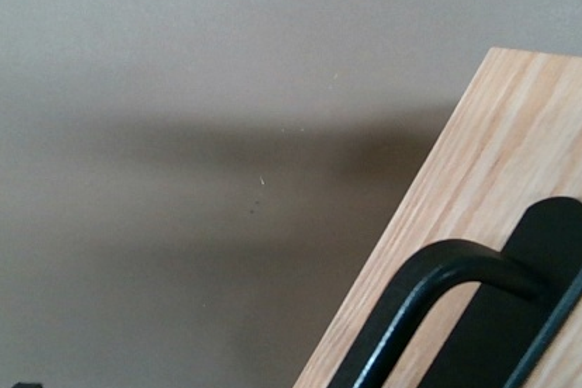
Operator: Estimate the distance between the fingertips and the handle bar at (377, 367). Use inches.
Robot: About 2.2 in
